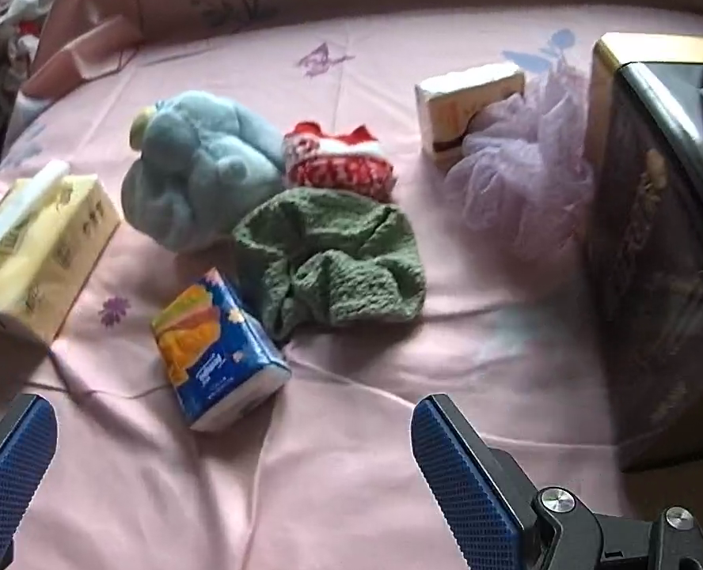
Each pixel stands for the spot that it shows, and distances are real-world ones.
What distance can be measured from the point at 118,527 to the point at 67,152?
1.177ft

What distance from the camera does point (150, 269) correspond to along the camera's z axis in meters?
0.30

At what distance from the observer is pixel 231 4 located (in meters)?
0.52

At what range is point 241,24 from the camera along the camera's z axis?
0.52 m

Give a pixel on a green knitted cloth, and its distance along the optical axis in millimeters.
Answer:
[331, 269], 243 millimeters

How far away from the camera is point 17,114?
47.5cm

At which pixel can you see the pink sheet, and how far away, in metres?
[319,554], 0.188 metres

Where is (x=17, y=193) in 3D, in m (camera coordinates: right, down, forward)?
(-0.246, -0.069, 0.299)

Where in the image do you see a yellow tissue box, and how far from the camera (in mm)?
[38,254], 260 mm

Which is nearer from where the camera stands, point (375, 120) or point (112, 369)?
point (112, 369)

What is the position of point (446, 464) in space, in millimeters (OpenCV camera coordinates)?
(22, 38, 99)

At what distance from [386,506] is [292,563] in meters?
0.05

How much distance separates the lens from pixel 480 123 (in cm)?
28.0

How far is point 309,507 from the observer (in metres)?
0.20

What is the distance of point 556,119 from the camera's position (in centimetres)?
19.7

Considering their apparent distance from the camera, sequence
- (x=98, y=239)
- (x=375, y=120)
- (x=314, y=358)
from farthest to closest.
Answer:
(x=375, y=120)
(x=98, y=239)
(x=314, y=358)

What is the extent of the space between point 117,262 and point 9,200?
0.10m

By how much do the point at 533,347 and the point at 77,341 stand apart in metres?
0.27

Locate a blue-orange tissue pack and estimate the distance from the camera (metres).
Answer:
(216, 360), 0.221 metres

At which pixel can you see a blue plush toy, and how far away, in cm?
(196, 179), 26.1 cm

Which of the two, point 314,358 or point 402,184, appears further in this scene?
point 402,184

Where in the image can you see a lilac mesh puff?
(525, 175)

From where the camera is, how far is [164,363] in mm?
259
